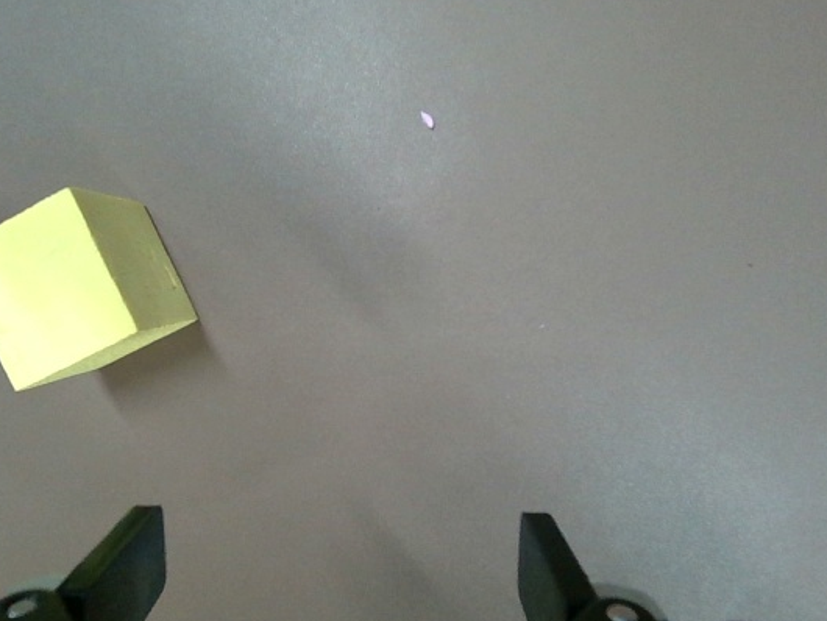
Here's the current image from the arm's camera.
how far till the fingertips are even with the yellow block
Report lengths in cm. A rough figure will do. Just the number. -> 8
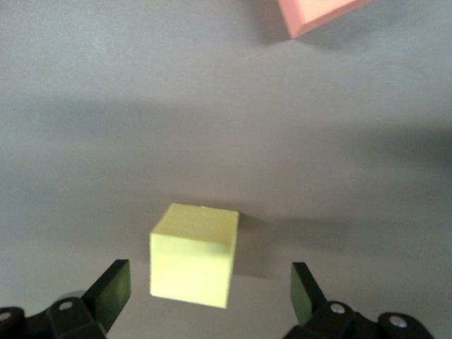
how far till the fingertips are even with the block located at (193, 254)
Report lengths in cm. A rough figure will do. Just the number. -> 4
